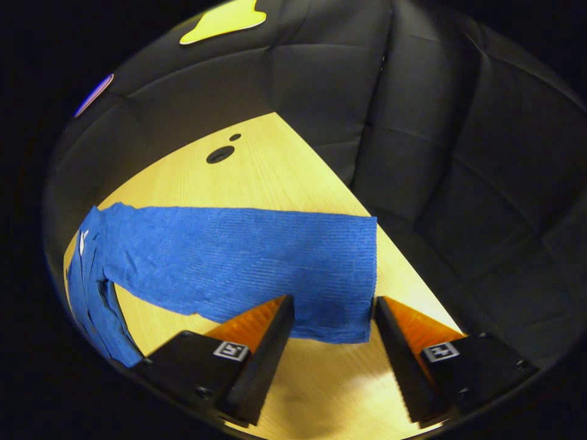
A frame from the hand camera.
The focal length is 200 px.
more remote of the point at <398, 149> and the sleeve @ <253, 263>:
The point at <398, 149>
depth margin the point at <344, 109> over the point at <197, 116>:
98 mm
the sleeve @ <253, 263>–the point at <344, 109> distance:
484 mm
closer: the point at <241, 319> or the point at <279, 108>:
The point at <241, 319>
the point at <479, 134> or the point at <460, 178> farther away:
The point at <460, 178>
